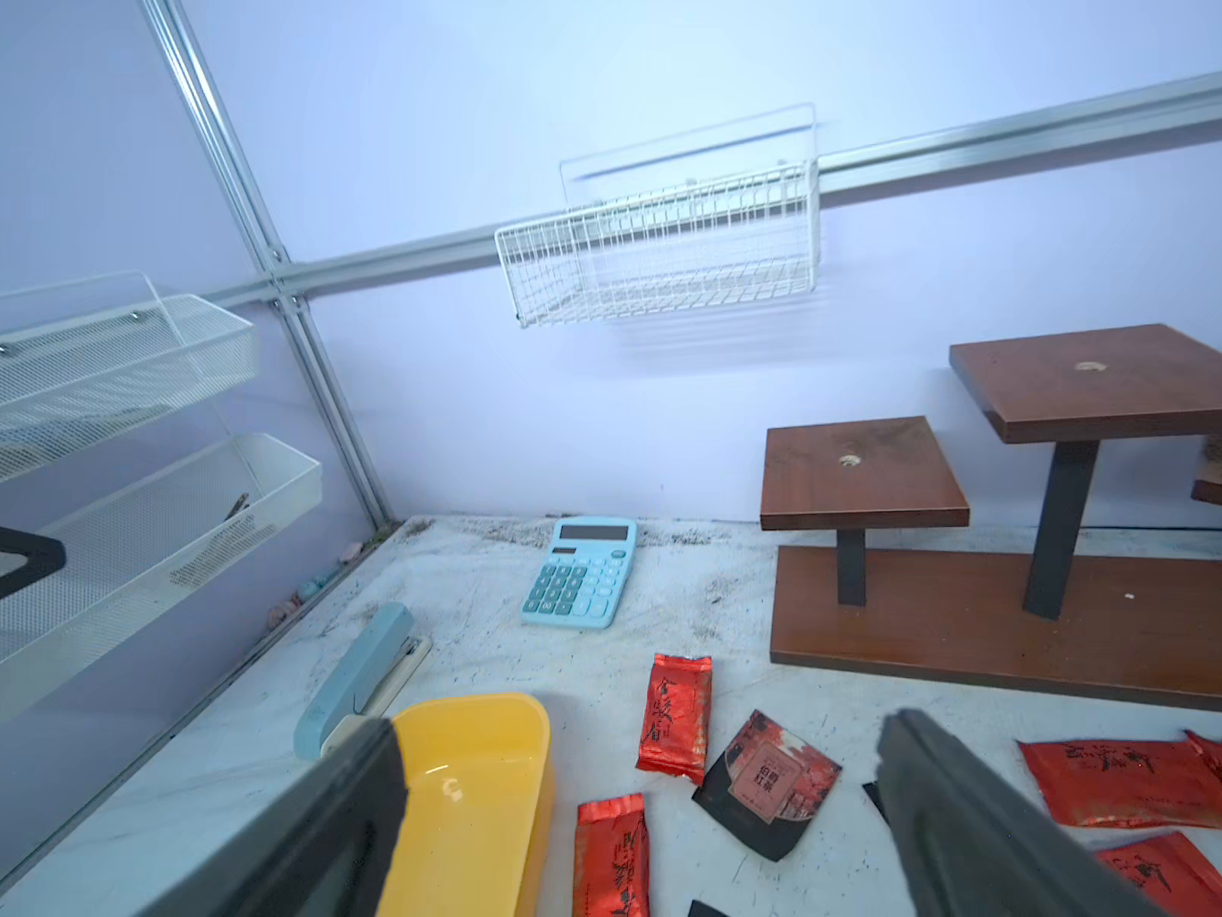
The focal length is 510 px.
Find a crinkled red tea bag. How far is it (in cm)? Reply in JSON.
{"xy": [1112, 785], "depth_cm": 34.4}
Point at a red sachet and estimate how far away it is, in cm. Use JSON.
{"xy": [679, 692], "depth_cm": 45.0}
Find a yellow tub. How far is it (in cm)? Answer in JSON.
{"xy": [475, 743], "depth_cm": 46.4}
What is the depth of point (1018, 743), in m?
0.39
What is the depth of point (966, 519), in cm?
37.4
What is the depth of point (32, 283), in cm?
52.9
